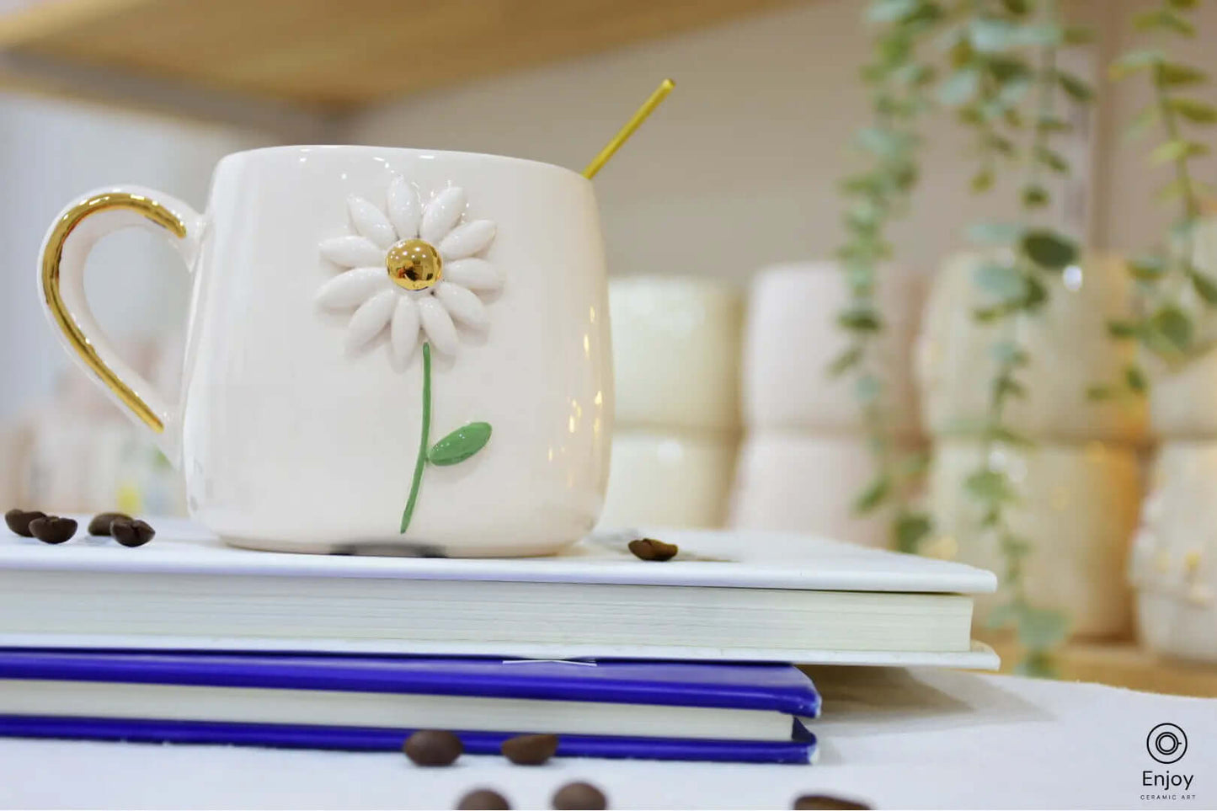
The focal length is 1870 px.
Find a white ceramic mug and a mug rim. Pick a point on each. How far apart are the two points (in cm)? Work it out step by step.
White ceramic mug: at (370, 346), depth ≈ 38.3 cm
Mug rim: at (399, 147), depth ≈ 41.4 cm
Difference across the image ≈ 4.5 cm
Depth difference = 41.4 - 38.3 = 3.1 cm
Distance = sqrt(difference across the image^2 + depth difference^2) = sqrt(4.5^2 + 3.1^2) = 5.5 cm
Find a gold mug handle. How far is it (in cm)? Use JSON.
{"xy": [74, 303], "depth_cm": 41.3}
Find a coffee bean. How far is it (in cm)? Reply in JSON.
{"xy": [826, 804], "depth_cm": 31.6}
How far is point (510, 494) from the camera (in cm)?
38.8
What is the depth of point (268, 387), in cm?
38.5
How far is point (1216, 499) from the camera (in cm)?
57.9
